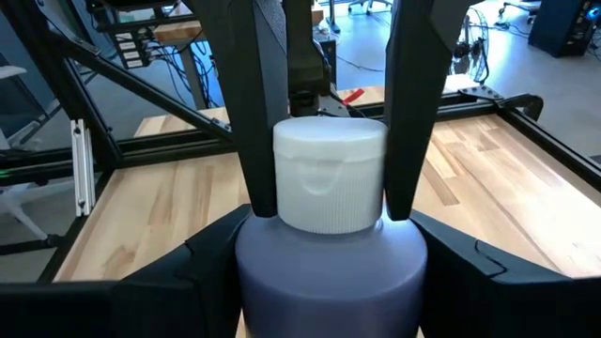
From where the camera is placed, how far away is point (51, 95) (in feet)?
9.476

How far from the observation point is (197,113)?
51.7cm

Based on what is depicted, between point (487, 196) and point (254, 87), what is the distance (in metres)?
0.448

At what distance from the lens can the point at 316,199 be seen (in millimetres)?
66

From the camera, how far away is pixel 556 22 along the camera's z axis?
267.9cm

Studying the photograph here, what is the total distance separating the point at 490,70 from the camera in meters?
2.659

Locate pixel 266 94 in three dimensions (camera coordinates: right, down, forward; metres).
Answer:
(-0.008, -0.017, 0.071)

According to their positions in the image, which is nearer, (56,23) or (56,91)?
(56,23)

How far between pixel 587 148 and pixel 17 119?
3.863 m

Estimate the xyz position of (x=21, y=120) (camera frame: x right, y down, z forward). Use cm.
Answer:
(-215.6, -35.1, 234.5)

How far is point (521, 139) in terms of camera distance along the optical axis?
51.3 cm

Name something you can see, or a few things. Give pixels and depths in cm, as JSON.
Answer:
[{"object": "white cap", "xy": [328, 174], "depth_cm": 6.5}]

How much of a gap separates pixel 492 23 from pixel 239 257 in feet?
14.800

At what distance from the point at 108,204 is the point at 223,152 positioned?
20.1 cm

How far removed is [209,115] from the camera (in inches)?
26.97

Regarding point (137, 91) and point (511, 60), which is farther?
point (511, 60)

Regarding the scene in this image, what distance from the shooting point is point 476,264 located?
6.3 centimetres

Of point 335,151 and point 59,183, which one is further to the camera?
point 59,183
